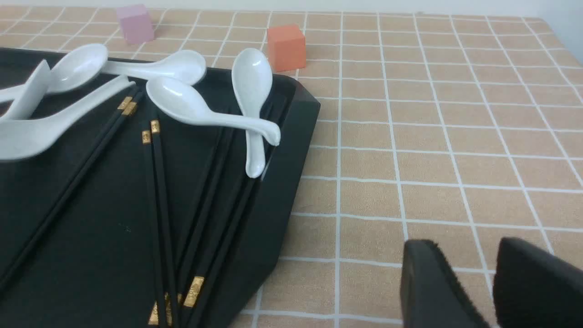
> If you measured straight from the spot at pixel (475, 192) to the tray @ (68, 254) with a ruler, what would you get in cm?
30
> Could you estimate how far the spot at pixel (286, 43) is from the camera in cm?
46
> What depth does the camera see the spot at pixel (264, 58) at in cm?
43
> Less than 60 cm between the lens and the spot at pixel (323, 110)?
Yes
